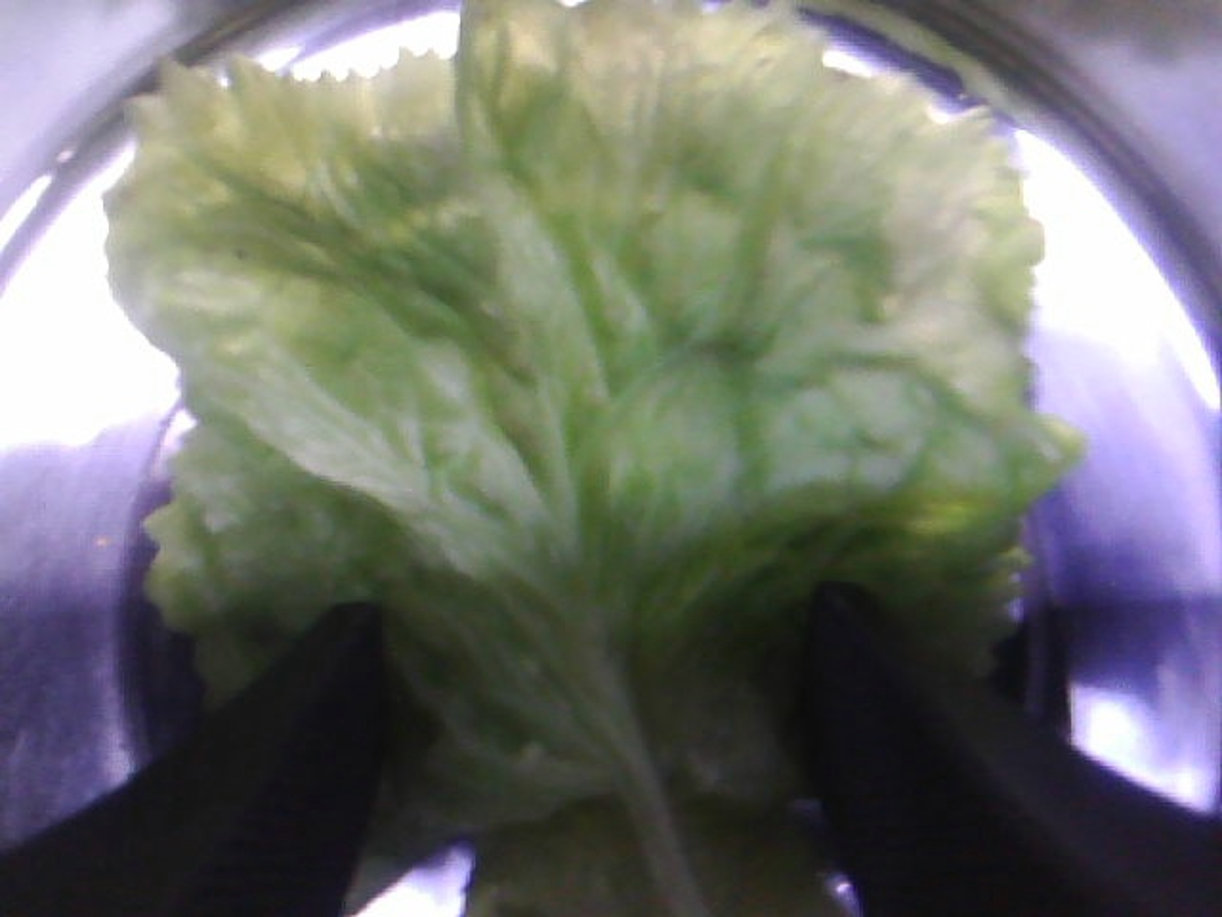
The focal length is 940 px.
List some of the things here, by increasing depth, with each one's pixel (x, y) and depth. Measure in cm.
1. green lettuce leaf: [573, 348], 10.7 cm
2. shiny metal bowl: [1114, 115], 13.3 cm

